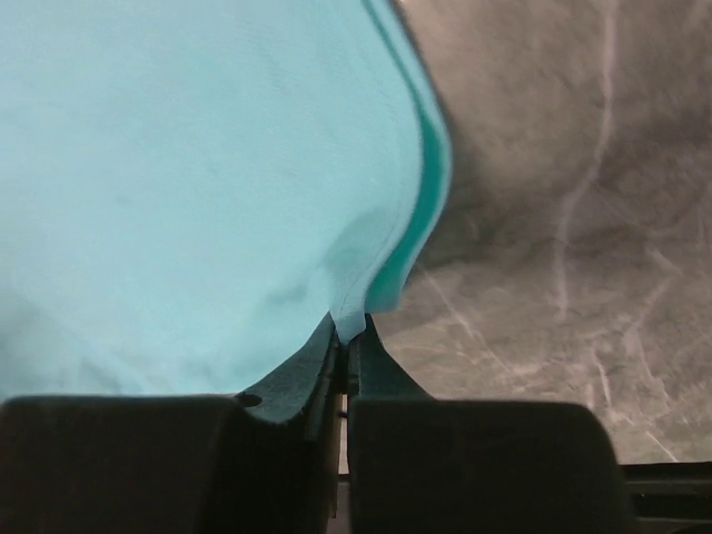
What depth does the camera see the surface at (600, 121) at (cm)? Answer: 11.1 cm, roughly.
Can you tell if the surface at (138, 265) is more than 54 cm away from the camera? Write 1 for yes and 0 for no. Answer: 0
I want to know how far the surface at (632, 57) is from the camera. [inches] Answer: Close to 4.0 in.
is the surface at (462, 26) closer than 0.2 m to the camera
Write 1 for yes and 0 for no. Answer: 1
